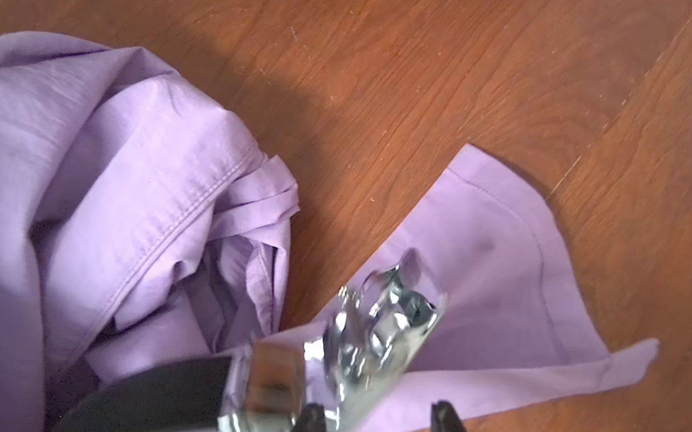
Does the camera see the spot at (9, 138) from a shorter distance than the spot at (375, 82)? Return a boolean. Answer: true
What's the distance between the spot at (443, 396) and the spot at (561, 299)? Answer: 7.5 centimeters
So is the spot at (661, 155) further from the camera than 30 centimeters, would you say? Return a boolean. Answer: false
